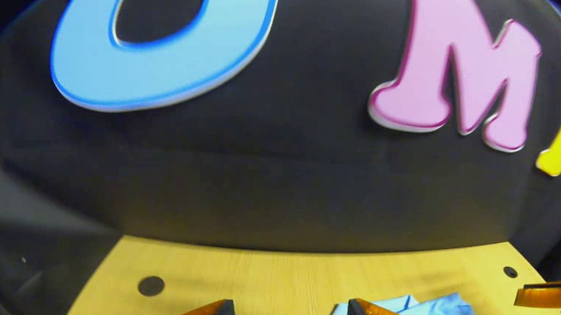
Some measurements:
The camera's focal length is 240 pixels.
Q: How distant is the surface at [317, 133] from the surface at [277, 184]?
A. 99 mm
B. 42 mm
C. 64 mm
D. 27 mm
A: A
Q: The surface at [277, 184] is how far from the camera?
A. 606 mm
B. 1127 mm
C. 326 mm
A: C
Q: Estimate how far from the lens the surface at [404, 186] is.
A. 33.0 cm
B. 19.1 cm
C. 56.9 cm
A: A
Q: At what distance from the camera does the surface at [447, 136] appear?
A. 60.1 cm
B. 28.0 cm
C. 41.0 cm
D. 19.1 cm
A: B
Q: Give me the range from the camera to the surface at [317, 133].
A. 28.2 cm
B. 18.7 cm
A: A
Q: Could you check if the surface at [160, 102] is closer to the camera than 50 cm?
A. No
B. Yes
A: B
